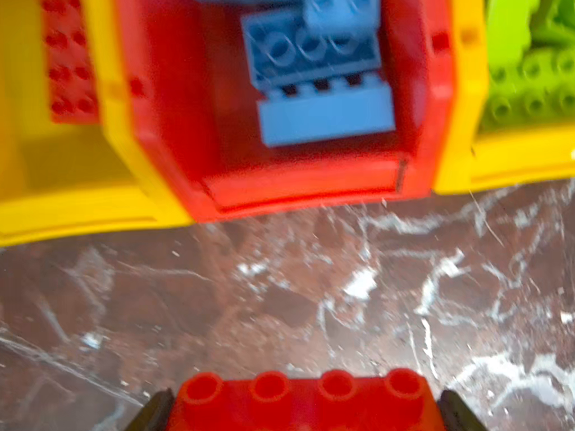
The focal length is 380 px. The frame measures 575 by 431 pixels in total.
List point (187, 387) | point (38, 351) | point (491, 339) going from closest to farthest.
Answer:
point (187, 387)
point (491, 339)
point (38, 351)

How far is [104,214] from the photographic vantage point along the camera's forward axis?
198 mm

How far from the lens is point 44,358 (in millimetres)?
257

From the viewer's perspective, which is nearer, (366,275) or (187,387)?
(187,387)

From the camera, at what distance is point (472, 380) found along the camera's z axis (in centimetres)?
22.4

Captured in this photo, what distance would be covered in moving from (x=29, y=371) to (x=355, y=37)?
10.94 inches

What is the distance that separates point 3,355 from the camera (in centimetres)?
26.1

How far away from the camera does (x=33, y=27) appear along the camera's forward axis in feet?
0.74

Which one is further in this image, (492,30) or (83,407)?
(83,407)

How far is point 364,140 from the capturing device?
0.18 metres

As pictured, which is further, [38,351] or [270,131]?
[38,351]

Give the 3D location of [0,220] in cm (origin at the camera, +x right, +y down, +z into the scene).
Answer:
(-14.5, 0.2, 20.0)

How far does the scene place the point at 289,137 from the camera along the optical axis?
0.18 meters

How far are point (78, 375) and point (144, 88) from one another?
19.5 cm

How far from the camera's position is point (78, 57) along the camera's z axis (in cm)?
20.1

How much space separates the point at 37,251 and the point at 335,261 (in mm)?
186

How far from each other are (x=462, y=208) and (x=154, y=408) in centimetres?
18.4

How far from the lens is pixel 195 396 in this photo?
0.09 metres

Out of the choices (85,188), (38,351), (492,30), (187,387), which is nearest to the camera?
(187,387)

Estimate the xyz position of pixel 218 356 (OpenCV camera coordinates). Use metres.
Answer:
(-0.042, 0.081, 0.242)

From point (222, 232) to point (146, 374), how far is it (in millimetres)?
100

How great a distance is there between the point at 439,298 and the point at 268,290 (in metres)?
0.10

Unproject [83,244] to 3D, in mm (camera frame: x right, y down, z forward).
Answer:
(-125, 17, 243)
